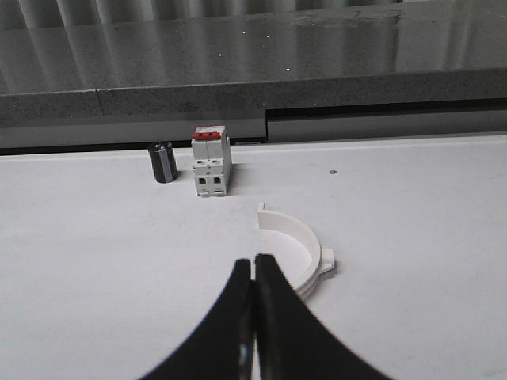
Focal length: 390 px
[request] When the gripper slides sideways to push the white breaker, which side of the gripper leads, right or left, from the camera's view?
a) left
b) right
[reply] a
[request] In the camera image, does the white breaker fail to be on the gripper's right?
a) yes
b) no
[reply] a
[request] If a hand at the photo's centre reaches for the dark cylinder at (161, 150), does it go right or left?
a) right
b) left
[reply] b
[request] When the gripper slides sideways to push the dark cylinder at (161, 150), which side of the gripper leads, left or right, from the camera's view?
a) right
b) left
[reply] b
